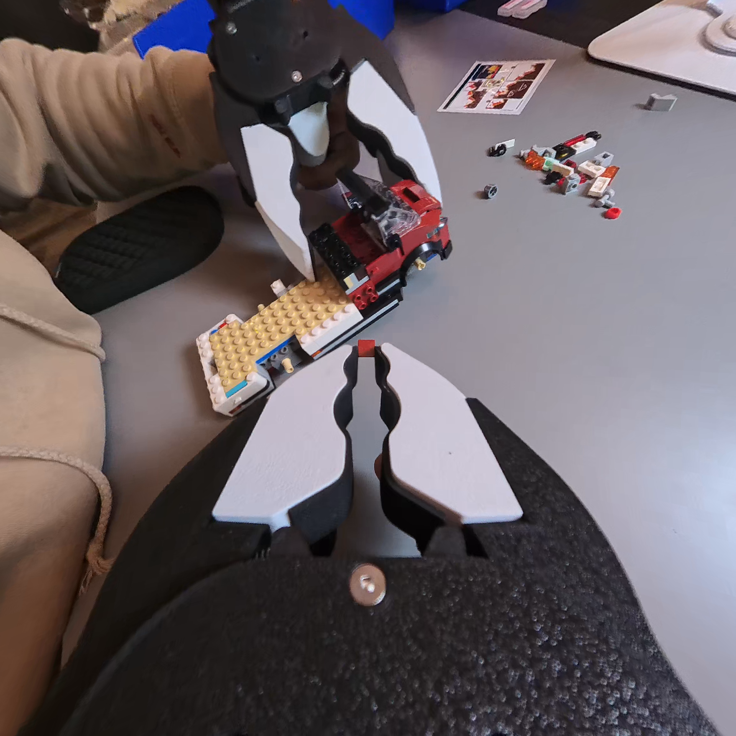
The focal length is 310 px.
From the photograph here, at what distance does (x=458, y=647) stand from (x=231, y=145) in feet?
0.772

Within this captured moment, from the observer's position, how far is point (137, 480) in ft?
0.657

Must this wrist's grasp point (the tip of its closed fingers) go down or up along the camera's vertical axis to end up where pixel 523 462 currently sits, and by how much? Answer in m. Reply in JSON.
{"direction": "down", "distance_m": 0.031}

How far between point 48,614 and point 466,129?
1.529 feet

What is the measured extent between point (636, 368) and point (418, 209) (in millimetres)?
144

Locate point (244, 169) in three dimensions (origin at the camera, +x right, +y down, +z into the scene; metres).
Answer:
(-0.072, -0.116, 0.181)

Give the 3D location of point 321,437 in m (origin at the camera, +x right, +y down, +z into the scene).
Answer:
(-0.012, 0.018, 0.082)

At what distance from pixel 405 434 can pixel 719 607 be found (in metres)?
0.144

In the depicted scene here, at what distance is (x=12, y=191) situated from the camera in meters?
0.271

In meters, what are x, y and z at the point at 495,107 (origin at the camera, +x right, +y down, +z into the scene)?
(0.124, -0.252, 0.299)

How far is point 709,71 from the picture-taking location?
0.247m

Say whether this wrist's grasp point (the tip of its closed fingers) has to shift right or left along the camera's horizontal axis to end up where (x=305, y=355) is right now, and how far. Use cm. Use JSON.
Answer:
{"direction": "left", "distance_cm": 4.2}

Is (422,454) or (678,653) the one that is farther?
(678,653)

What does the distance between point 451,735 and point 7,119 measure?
0.443 m

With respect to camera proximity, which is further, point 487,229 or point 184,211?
point 184,211

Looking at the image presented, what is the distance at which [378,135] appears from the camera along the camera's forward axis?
0.186 metres

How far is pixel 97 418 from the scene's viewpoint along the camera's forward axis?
0.222 m

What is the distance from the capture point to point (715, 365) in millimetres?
153

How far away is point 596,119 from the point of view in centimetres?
25.8

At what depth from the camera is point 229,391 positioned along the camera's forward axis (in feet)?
0.622

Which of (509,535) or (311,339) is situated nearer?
(509,535)

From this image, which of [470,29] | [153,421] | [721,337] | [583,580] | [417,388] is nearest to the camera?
[583,580]

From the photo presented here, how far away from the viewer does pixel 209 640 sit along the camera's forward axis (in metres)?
0.044

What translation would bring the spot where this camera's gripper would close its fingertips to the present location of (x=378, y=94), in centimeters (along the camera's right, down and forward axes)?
(0.7, -15.2, 3.7)

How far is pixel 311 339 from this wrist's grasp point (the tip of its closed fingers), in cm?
5.5

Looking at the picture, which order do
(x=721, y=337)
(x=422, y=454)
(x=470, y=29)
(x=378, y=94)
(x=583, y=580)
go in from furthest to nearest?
1. (x=470, y=29)
2. (x=378, y=94)
3. (x=721, y=337)
4. (x=422, y=454)
5. (x=583, y=580)

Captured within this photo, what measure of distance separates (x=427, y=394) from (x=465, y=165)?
0.263 meters
